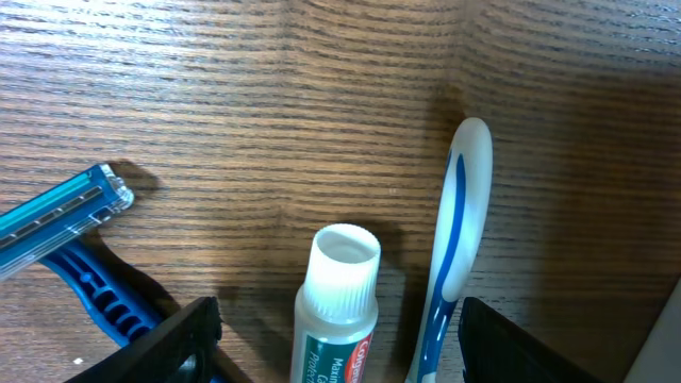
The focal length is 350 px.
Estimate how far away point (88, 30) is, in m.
0.07
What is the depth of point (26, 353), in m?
0.10
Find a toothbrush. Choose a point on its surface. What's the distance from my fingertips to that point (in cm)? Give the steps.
Where the fingertips would meet: pixel (338, 314), depth ~ 9.5 cm
Toothbrush: pixel (464, 200), depth ~ 8.0 cm
Ahead = object depth - fingertip depth = 8.0 - 9.5 = -1.5 cm
Right of the fingertips ~ 2.9 cm
Down from the fingertips ~ -3.2 cm
Total distance = sqrt(ahead**2 + right**2 + down**2) = sqrt((-1.5)**2 + 2.9**2 + (-3.2)**2) = 4.6 cm
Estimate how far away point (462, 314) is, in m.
0.09
